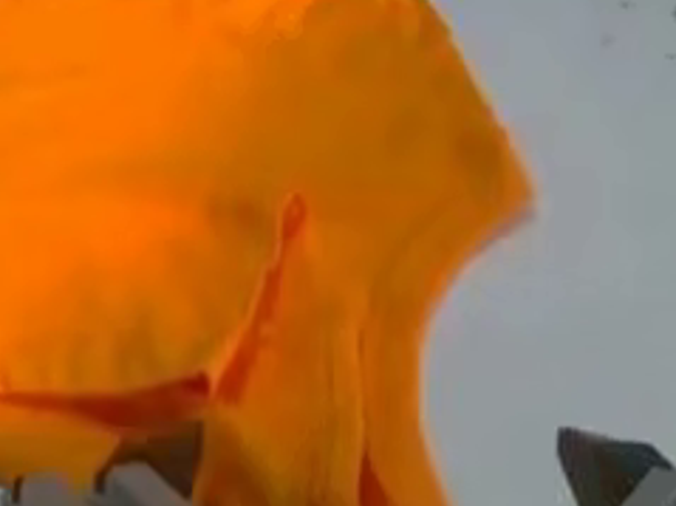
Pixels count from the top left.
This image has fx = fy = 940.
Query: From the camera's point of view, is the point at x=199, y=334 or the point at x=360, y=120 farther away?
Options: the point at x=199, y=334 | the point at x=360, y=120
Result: the point at x=360, y=120
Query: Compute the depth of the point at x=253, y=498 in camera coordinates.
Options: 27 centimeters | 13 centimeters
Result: 27 centimeters
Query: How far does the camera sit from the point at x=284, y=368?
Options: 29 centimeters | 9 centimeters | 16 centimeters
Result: 29 centimeters
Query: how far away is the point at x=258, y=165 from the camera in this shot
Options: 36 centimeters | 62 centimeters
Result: 36 centimeters
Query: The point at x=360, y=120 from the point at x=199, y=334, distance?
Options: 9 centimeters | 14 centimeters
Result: 14 centimeters
